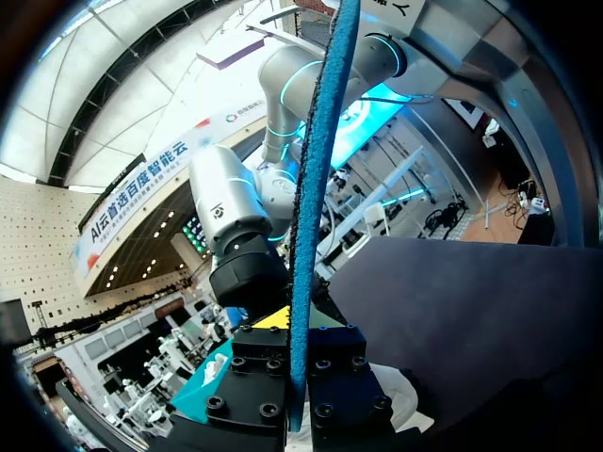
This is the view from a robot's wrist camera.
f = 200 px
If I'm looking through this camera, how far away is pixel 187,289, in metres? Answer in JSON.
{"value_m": 6.871}
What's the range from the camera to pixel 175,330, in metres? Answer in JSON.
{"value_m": 4.713}
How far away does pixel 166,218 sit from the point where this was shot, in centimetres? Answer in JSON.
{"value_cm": 644.9}
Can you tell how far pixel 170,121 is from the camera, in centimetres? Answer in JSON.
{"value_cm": 514.3}
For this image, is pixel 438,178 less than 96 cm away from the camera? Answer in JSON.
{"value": false}
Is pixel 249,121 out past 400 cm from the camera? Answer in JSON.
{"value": true}
